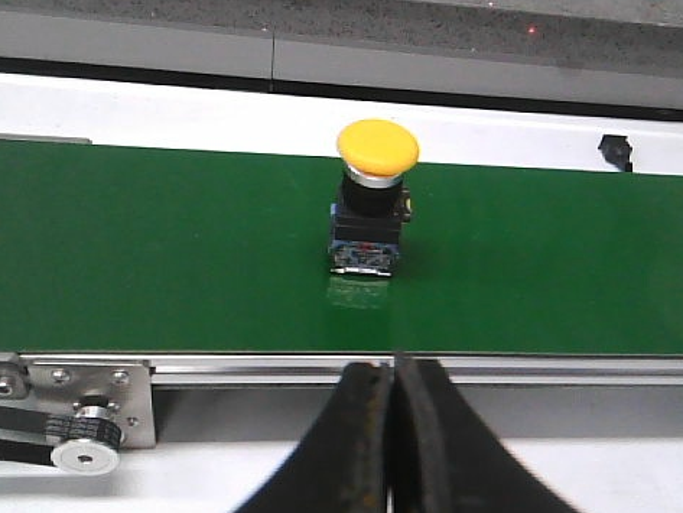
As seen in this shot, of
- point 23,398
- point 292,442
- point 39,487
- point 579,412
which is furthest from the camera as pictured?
point 579,412

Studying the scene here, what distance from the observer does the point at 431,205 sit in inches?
16.11

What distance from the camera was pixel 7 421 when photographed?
306 mm

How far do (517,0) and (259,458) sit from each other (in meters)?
0.411

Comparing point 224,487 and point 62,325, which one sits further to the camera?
point 224,487

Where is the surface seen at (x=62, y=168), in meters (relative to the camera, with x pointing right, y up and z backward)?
(-0.152, 0.049, -0.401)

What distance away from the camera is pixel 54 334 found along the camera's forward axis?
321mm

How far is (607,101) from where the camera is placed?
0.628 meters

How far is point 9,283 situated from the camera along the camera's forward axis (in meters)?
0.339

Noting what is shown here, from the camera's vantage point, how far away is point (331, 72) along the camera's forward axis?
0.602m

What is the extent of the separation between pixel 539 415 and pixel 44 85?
44.8cm

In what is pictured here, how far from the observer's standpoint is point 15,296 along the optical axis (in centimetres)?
33.4

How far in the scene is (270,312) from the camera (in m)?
0.340

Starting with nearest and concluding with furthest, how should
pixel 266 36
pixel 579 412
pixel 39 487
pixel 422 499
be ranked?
pixel 422 499 < pixel 39 487 < pixel 579 412 < pixel 266 36

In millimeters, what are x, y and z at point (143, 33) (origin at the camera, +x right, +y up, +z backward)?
(-155, 176, -571)

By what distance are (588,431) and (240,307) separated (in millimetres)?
207

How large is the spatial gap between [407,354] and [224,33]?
0.351 metres

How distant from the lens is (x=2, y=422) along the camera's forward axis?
0.305 m

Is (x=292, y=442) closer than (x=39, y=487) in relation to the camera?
No

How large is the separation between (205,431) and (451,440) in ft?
0.990

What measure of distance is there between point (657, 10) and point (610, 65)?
0.060m

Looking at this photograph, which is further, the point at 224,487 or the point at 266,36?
the point at 266,36

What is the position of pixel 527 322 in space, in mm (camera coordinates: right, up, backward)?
(93, -33, -350)
